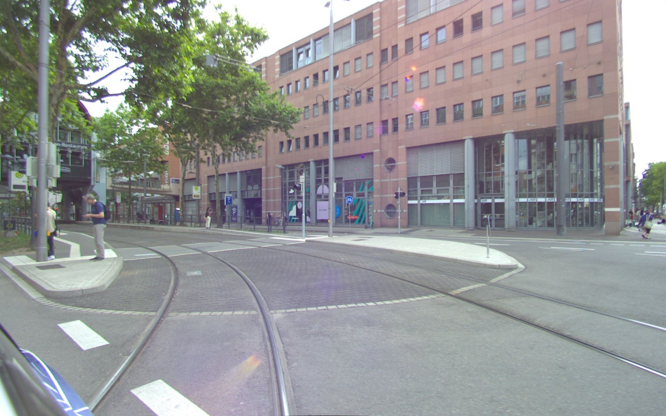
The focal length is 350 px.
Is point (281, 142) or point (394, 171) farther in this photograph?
point (281, 142)

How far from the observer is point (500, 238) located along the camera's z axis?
19.2 metres

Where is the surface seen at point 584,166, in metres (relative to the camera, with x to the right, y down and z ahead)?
(18.27, -2.82, 24.63)

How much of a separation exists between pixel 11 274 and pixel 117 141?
4099cm

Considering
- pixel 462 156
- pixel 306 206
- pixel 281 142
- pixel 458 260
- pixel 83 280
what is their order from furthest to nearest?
pixel 281 142 → pixel 306 206 → pixel 462 156 → pixel 458 260 → pixel 83 280

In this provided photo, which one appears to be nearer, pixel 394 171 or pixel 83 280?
pixel 83 280

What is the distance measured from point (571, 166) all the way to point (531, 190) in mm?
3165

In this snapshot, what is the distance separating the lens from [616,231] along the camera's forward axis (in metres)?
20.2

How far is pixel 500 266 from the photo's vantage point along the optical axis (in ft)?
29.0

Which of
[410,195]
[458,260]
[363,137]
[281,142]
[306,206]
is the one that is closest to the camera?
[458,260]

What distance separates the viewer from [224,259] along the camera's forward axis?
11202 mm

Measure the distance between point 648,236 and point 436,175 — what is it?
13.3m

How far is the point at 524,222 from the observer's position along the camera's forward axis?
26615mm

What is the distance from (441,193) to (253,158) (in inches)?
991

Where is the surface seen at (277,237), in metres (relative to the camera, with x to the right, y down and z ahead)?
(-2.92, 1.76, 20.08)

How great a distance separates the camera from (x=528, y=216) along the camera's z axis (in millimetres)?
24664

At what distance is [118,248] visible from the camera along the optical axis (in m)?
15.6

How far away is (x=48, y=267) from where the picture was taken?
9.02m

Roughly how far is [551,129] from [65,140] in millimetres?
53693

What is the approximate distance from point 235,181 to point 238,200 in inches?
110

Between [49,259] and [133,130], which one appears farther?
[133,130]

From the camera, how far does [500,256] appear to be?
9.97m

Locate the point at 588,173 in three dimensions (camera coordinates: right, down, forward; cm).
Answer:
(1852, -227, 2458)
